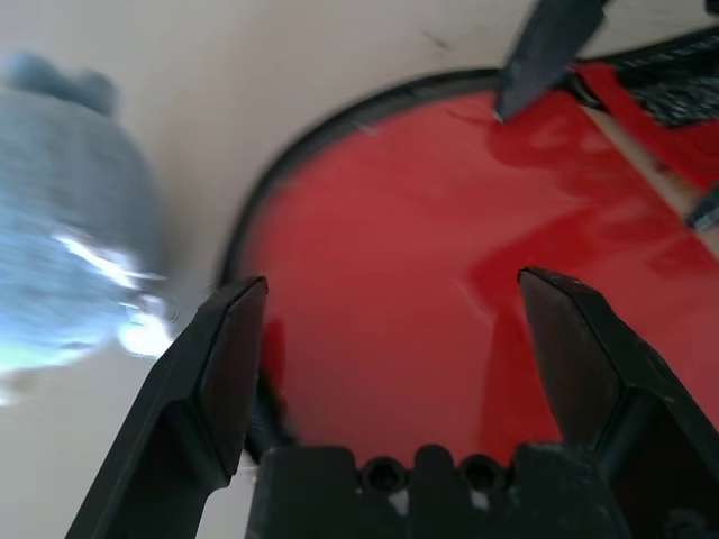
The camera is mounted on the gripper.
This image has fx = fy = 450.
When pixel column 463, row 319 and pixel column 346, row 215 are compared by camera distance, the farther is pixel column 346, row 215.
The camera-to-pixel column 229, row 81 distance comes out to twenty-two centimetres.
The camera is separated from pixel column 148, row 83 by twenty-two centimetres.
